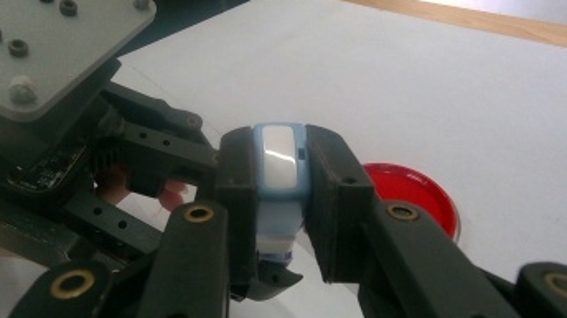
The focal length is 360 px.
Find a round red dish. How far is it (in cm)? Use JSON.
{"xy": [401, 183], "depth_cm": 22.8}
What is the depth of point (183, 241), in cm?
6.3
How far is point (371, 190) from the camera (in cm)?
7.3
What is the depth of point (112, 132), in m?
0.141
